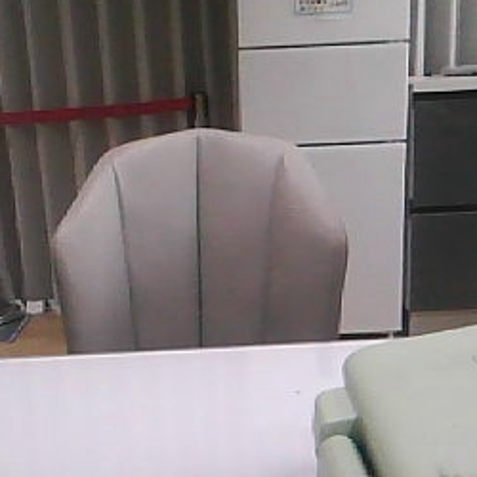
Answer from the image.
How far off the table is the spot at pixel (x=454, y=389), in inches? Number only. 4.2
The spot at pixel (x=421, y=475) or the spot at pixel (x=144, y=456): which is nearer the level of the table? spot at pixel (x=144, y=456)
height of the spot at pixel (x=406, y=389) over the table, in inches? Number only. 4.1
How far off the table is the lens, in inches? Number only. 10.7
